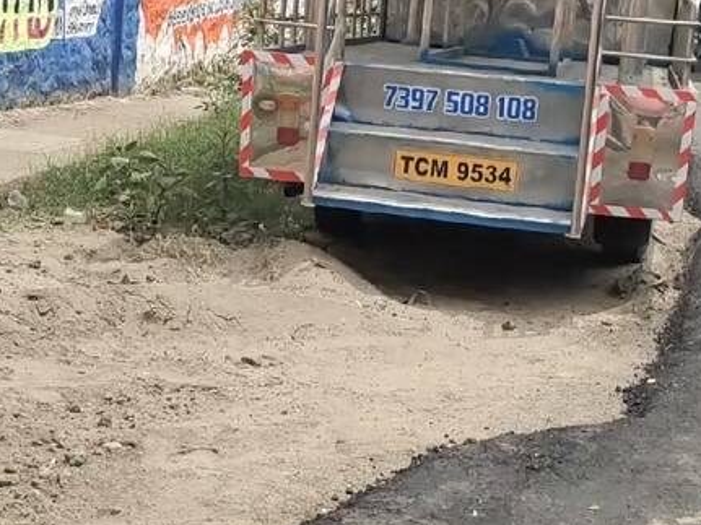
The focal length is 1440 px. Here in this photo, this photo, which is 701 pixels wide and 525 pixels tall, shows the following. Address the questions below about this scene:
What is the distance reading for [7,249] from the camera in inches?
307

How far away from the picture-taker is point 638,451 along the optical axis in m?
5.49

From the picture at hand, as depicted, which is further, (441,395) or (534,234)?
(534,234)

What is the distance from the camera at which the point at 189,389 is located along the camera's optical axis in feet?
19.3

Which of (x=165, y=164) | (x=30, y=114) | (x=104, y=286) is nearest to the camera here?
(x=104, y=286)

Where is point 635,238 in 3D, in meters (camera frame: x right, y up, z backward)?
(1.70, 0.15, -8.54)

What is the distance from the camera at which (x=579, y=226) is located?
304 inches

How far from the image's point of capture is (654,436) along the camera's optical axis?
567cm

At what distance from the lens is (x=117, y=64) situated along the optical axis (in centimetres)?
1471

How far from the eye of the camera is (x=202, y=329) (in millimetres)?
6730

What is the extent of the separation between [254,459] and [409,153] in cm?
311

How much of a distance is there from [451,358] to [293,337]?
747 millimetres

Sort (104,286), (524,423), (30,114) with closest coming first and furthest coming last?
(524,423), (104,286), (30,114)

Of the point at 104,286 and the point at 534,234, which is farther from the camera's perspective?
the point at 534,234

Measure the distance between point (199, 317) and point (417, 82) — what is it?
2054 millimetres

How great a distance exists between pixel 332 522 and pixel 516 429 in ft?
4.06

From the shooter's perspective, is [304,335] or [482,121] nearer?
[304,335]

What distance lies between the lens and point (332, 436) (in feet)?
17.9

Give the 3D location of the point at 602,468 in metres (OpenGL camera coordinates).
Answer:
(0.93, -0.77, -5.28)

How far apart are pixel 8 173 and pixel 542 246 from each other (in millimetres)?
3583

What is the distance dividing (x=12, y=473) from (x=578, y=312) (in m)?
3.81

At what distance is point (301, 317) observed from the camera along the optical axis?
699cm

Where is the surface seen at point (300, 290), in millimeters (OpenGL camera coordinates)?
(-257, -142, -7393)
